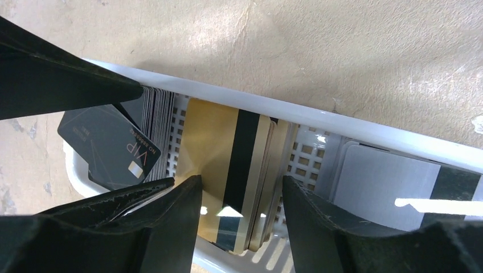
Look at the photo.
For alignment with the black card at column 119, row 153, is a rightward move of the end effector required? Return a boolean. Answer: False
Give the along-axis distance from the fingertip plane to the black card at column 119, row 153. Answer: Approximately 32 mm.
